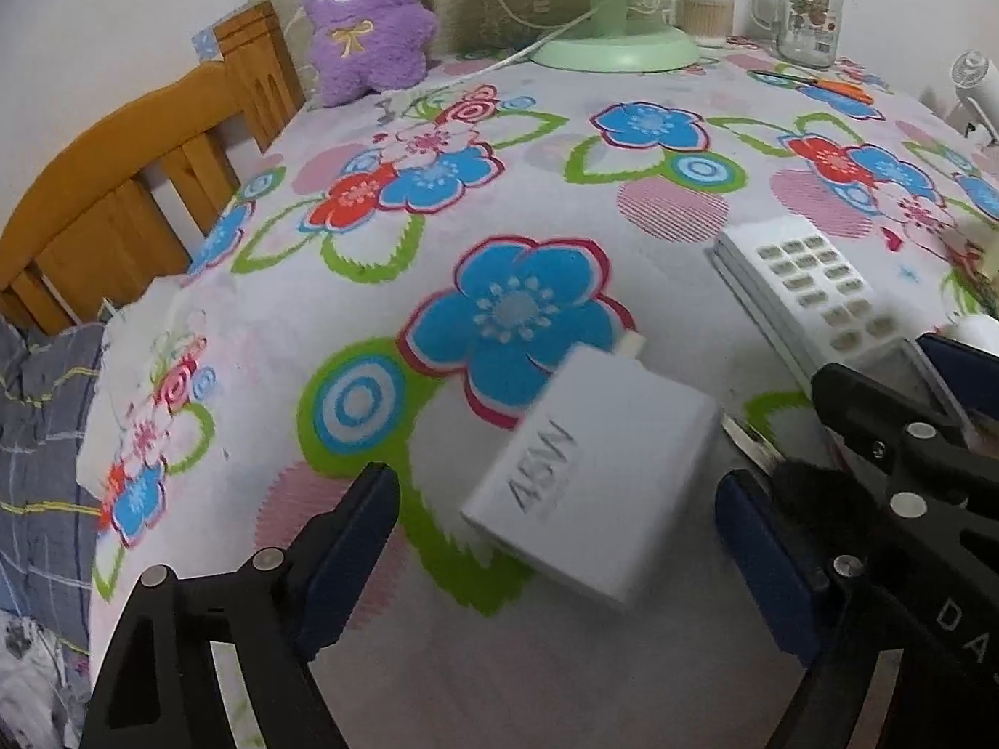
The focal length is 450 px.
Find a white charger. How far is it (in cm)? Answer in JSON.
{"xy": [587, 487], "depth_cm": 9.7}
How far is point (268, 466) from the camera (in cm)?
13.2
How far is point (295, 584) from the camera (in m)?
0.06
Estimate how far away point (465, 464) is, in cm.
13.0
